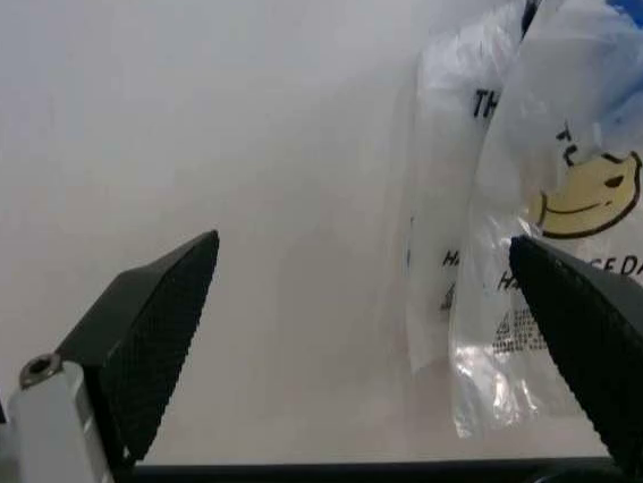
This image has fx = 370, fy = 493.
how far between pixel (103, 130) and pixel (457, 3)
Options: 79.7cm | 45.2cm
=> 45.2cm
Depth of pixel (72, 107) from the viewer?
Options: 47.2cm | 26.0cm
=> 47.2cm
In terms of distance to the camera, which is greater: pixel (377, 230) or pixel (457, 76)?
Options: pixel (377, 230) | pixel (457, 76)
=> pixel (377, 230)
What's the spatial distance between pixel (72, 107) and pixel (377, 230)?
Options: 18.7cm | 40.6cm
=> 40.6cm
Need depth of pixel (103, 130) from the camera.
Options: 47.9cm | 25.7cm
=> 47.9cm
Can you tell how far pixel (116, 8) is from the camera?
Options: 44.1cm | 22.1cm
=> 44.1cm
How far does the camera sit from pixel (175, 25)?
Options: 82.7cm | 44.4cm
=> 44.4cm
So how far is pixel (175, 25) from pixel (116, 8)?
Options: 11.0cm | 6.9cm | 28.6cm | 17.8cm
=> 6.9cm
